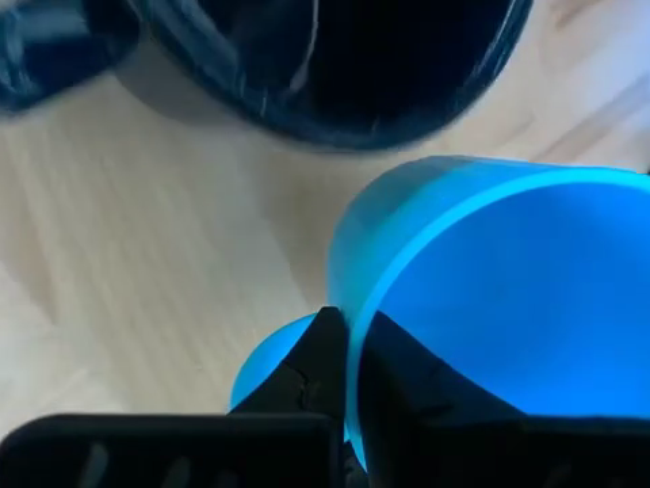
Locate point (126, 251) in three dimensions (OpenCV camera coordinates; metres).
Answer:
(-0.070, 0.003, 0.149)

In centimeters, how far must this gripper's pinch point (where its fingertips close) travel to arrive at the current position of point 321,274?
8.6

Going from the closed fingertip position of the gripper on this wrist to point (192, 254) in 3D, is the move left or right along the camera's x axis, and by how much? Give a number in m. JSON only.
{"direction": "left", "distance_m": 0.052}

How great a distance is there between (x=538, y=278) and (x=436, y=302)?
1.28 inches

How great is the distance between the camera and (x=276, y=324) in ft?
0.618

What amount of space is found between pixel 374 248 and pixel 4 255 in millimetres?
116

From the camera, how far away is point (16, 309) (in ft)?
0.544

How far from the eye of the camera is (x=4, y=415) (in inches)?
6.73

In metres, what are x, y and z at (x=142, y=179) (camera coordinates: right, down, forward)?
(-0.063, -0.022, 0.147)

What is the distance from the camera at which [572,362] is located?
0.452 ft

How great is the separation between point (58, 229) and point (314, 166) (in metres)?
0.098

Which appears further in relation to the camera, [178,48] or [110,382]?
[110,382]

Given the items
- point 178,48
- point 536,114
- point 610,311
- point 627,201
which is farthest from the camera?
point 536,114

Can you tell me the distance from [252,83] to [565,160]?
341 millimetres

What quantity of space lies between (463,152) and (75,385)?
9.99 inches

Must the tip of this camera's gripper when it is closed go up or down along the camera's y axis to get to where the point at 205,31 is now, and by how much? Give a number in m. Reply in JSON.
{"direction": "up", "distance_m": 0.054}

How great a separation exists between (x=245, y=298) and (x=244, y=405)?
120 millimetres

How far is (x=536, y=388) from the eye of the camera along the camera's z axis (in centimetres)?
14.0

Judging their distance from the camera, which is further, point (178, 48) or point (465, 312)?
point (465, 312)

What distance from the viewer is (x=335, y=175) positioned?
0.620 feet

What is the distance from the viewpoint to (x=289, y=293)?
189mm

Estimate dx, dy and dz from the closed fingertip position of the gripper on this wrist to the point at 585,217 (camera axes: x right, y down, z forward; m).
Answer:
(0.069, -0.027, 0.015)

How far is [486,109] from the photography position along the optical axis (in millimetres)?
290

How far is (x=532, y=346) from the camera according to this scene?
0.478 feet

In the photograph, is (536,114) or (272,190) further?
(536,114)

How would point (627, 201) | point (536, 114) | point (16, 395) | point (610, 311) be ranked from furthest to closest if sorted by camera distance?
point (536, 114), point (16, 395), point (610, 311), point (627, 201)

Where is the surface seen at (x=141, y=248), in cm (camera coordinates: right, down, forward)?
(-6.6, 0.2, 15.2)
